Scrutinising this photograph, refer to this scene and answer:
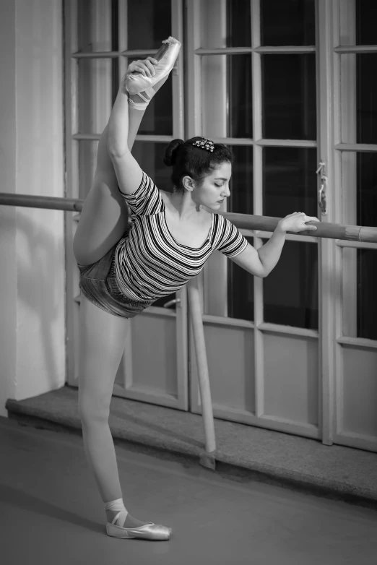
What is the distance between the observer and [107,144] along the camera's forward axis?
2.39 metres

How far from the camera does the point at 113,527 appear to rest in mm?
2809

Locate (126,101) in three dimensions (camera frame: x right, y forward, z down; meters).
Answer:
(-0.17, 2.32, -0.49)

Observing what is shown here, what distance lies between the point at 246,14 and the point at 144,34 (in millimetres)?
540

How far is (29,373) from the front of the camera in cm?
409

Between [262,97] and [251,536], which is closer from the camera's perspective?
[251,536]

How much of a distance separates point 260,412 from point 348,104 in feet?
4.37

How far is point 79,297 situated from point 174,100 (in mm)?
1065

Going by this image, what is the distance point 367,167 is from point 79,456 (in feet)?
5.47

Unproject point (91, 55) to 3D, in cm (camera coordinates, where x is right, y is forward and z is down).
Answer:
(-45, 393, -105)

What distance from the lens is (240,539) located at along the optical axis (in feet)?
9.23

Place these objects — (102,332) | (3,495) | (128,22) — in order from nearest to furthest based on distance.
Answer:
(102,332), (3,495), (128,22)

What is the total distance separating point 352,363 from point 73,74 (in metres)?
1.88

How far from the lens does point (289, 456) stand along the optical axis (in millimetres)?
3318

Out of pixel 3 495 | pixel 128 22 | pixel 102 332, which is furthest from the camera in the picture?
pixel 128 22

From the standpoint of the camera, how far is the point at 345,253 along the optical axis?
336 cm

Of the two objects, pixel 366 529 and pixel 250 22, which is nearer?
pixel 366 529

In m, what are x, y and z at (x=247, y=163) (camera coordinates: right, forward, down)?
(0.25, 3.59, -0.50)

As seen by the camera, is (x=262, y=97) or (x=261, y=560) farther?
(x=262, y=97)

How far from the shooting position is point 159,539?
281 cm

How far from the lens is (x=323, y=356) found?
3.42 metres

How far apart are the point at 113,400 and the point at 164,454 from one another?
579 mm

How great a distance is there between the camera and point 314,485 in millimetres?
3121
